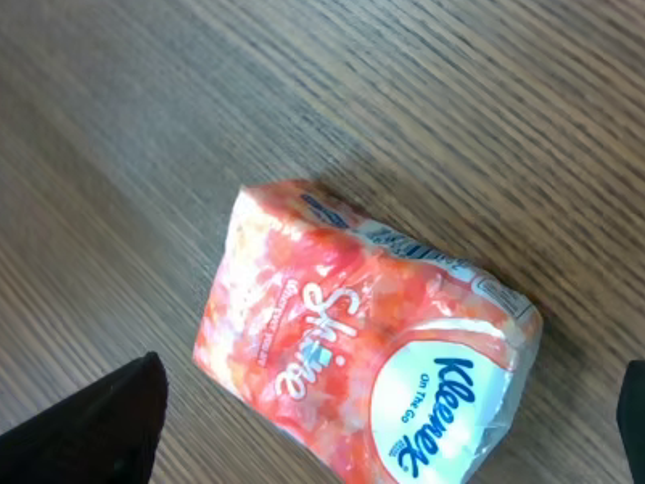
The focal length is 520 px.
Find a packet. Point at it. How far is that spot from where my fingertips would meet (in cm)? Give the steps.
Where the fingertips would meet: at (391, 384), depth ≈ 9.5 cm
Packet: at (370, 340), depth ≈ 11.4 cm
Ahead = object depth - fingertip depth = 11.4 - 9.5 = 1.9 cm
Right of the fingertips ≈ -0.5 cm
Down from the fingertips ≈ -0.3 cm
Distance = √(ahead² + right² + down²) = √(1.9² + (-0.5)² + (-0.3)²) = 2.0 cm
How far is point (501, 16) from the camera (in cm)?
11.8
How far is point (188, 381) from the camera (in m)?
0.17
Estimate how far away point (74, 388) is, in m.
0.20
